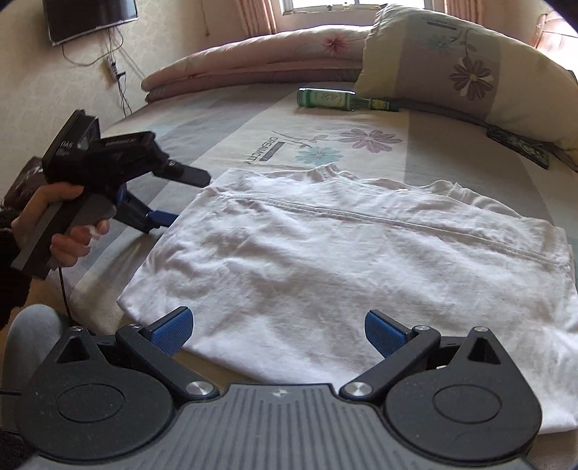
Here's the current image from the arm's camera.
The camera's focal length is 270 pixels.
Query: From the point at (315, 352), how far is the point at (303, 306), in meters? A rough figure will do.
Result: It comes to 0.04 m.
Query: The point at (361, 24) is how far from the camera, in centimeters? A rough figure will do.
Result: Depth: 171 cm.
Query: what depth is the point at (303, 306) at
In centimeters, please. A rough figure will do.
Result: It's roughly 21 cm from the lens.
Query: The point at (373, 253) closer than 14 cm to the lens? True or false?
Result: False.
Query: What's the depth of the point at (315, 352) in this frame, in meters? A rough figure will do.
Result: The point at (315, 352) sits about 0.19 m away.
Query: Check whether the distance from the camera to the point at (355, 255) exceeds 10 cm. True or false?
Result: True.
